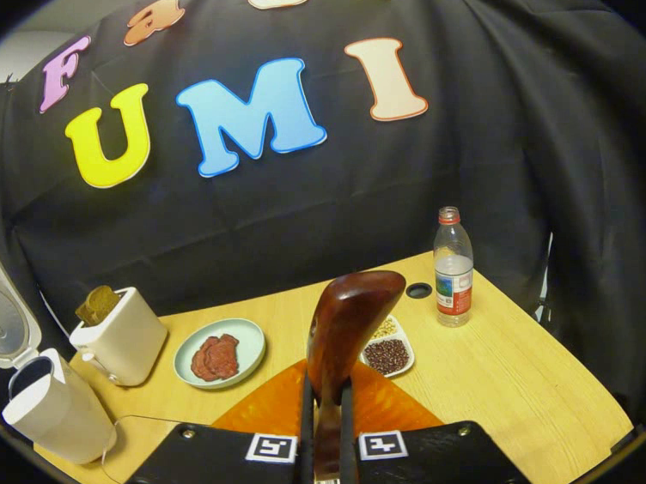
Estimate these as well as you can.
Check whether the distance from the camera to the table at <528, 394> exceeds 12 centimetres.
yes
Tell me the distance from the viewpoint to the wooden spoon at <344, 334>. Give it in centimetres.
8.8 centimetres
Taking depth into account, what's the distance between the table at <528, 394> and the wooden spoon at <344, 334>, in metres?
0.359 metres
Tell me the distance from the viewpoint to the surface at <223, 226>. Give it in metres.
0.714 metres
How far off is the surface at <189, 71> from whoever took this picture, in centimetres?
55.1 centimetres
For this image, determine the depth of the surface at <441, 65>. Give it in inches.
22.3 inches
